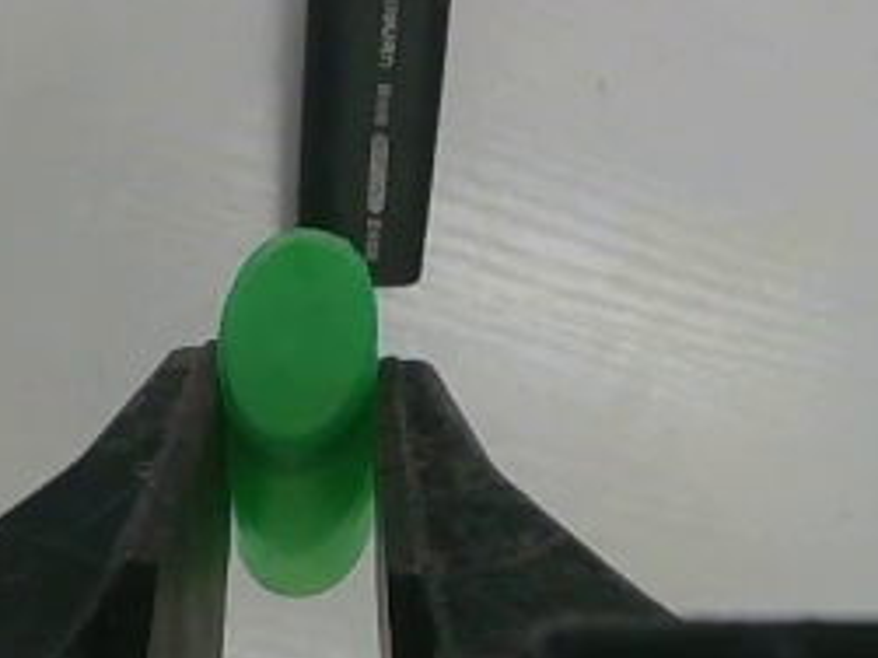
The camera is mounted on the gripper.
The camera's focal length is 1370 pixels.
Input: Determine whether the green cap is narrower than 3 centimetres.
Output: yes
Input: Depth of the green cap from the viewer? Answer in a sentence.
Output: The depth is 13.3 centimetres.
Input: What would the green cap measure tip to tip? Tell me briefly.
Output: close to 3.7 centimetres
